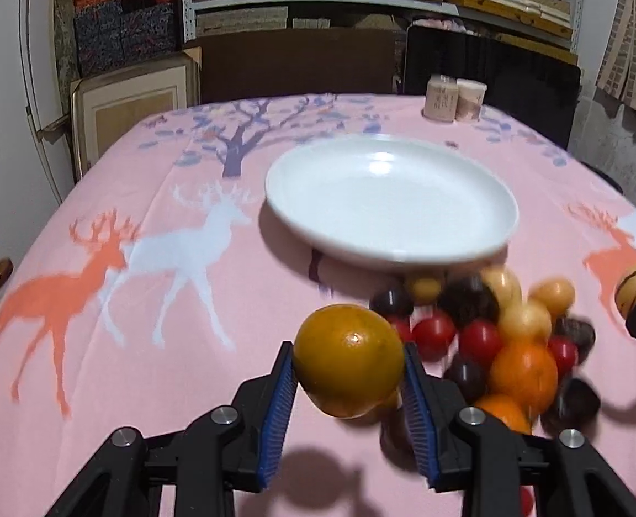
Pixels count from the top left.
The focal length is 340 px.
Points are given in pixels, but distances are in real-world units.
Compute the norm of the vector from pixel (372, 396) to pixel (382, 285).

Straight line: 17.6 cm.

From the empty white plate at (392, 200), how far is pixel (430, 360)? Not visible? Then just say 'N/A'.

It comes to 19.2 cm.

At which pixel can you see an orange-yellow round fruit, and how far away, in cm? Not visible? Then just say 'N/A'.

(349, 360), 9.5 cm

How much depth separates pixel (579, 256) from pixel (136, 33)?

I'd say 83.9 cm.

